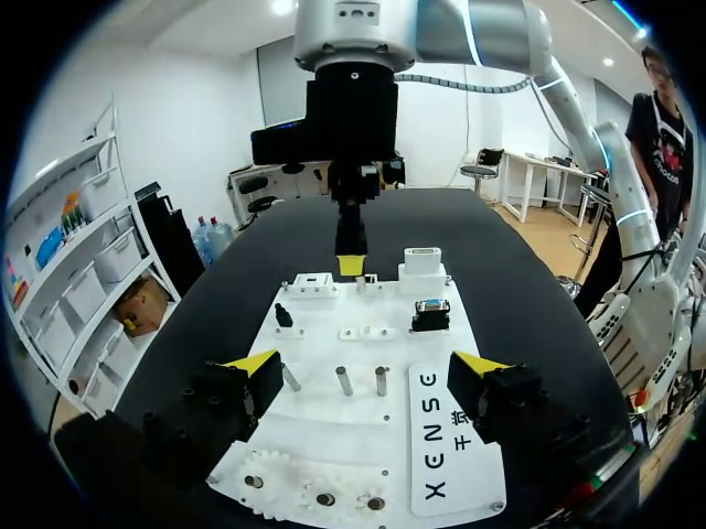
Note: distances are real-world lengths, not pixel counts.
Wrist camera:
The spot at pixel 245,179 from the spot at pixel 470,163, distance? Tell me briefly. Around 2.82 m.
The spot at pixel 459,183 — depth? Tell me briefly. 2.77 m, roughly.
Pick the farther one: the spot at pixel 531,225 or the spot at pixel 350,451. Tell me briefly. The spot at pixel 531,225, by depth.
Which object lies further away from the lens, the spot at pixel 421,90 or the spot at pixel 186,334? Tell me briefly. Probably the spot at pixel 421,90.
